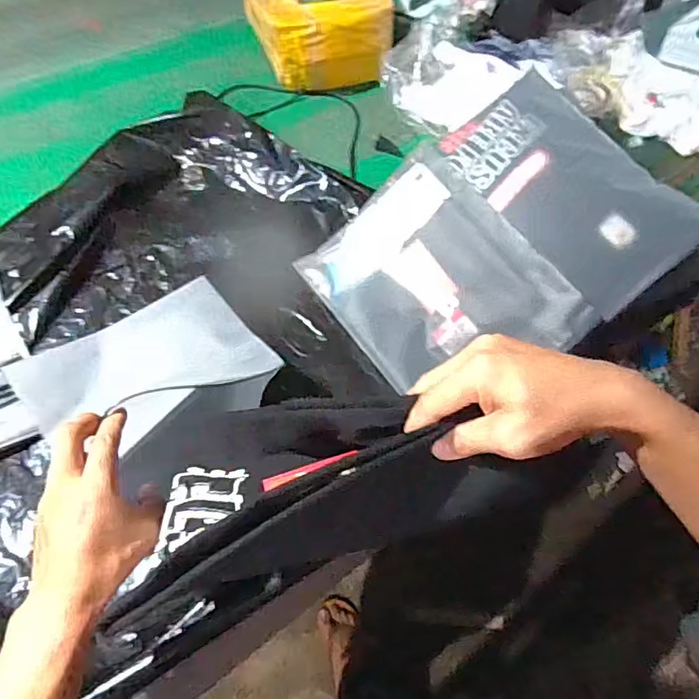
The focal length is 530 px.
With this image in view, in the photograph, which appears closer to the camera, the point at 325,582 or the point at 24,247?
the point at 24,247

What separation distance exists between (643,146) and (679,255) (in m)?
0.469

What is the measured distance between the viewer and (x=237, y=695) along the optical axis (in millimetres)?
1266

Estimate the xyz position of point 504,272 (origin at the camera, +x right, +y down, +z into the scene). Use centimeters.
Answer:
(18.8, -9.1, 62.3)

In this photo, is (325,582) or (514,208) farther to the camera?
(325,582)

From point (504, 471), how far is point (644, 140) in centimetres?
89.1

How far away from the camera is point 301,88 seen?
0.959m

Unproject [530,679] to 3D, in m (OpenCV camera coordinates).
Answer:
(0.480, 0.877, 1.297)

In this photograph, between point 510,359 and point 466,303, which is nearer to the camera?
point 510,359

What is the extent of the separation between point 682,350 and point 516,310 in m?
1.444

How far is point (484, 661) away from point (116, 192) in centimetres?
137.7

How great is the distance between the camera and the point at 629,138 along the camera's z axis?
95.2 centimetres

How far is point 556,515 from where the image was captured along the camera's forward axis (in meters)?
1.389

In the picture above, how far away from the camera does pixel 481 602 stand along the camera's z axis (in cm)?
139.3

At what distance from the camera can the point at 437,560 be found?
1440 millimetres

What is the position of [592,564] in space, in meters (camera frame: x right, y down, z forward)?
(0.661, 0.585, 1.332)

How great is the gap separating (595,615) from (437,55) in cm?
136.6

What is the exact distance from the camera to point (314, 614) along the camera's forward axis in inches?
52.52

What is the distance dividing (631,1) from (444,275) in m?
0.800

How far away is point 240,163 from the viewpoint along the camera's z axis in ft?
2.735

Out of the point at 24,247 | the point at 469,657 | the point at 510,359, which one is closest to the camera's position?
the point at 510,359

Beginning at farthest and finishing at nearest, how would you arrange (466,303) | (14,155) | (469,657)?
(469,657), (14,155), (466,303)

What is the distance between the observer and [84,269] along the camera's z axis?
73.9 cm
